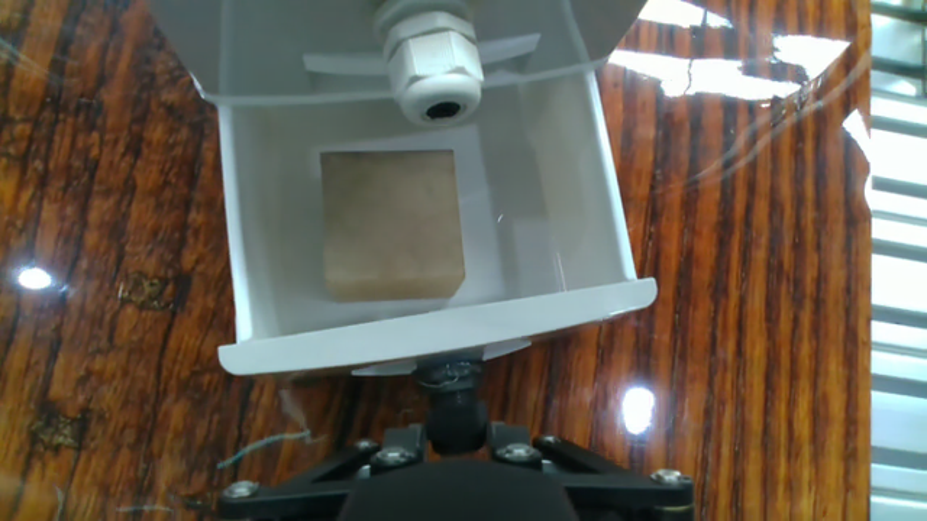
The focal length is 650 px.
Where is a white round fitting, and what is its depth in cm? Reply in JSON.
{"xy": [429, 49], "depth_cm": 16.8}
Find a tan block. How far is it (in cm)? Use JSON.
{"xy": [394, 243], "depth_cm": 25.4}
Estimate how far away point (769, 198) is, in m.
0.384
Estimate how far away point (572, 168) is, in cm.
28.3
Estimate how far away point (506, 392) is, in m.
0.345
